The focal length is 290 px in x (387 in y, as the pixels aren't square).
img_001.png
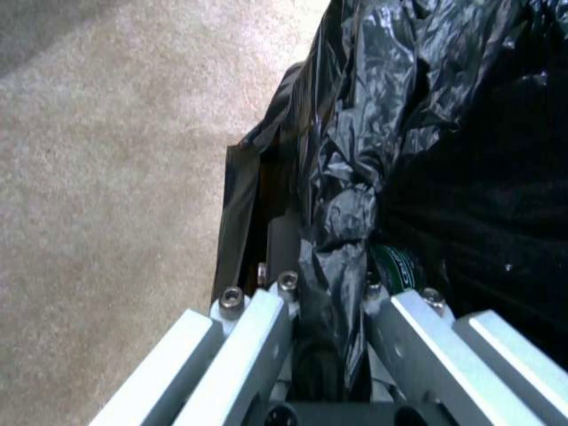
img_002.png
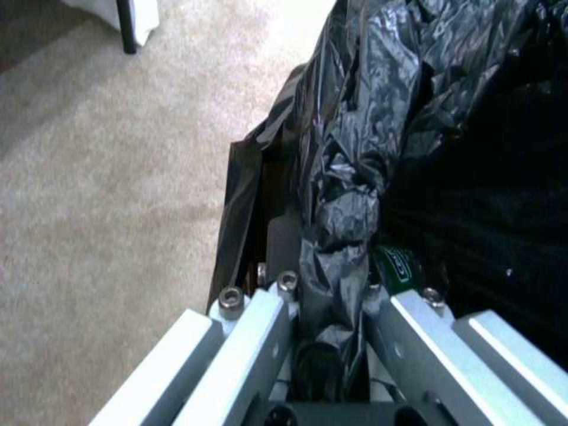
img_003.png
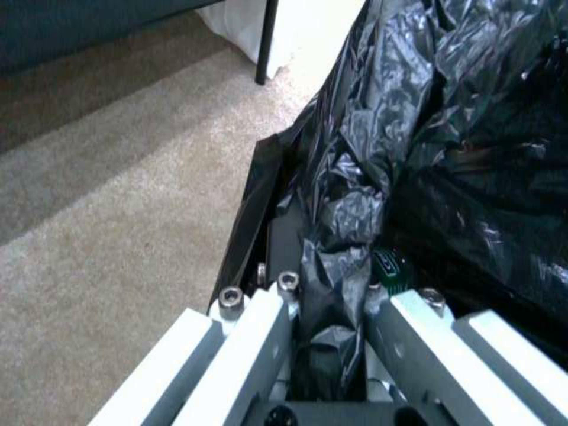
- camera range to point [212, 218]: 49.1cm
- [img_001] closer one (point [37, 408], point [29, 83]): point [37, 408]
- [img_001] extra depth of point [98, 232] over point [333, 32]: 27.0cm
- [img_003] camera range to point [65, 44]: 32.1cm
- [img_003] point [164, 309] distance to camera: 40.4cm
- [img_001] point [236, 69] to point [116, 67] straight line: 20.8cm
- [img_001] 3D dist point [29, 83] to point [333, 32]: 51.9cm
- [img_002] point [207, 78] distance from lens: 67.7cm
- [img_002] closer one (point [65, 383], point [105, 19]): point [65, 383]
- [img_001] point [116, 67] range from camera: 48.5cm
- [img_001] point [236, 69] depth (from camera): 56.0cm
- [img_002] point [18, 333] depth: 37.4cm
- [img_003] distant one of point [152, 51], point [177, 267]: point [152, 51]
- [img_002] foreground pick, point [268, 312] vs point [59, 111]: point [268, 312]
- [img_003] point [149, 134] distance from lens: 54.1cm
